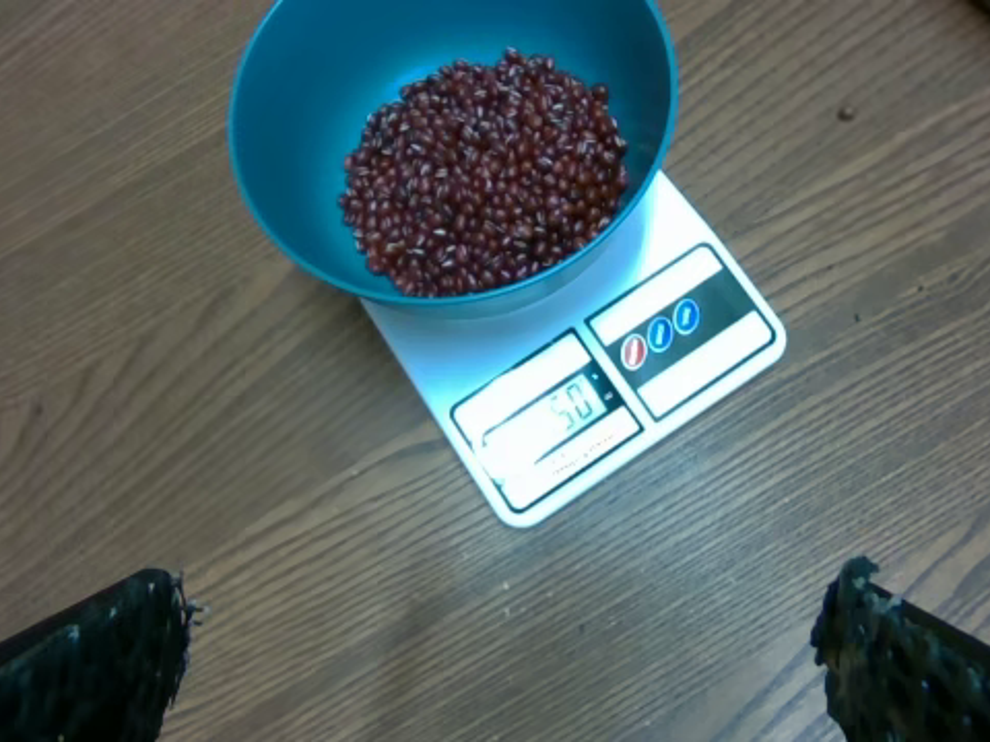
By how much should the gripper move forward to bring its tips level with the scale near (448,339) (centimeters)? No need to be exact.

21

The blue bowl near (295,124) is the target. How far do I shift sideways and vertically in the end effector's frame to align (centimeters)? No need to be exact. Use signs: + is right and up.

-9, 4

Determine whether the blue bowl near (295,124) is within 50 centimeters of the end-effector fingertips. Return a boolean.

true

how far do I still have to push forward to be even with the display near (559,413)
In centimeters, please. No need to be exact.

19

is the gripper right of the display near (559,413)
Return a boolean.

false

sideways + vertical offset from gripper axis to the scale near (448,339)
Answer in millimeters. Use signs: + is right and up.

-29, -49

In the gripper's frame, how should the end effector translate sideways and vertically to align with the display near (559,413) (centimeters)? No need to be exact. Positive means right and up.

2, -7

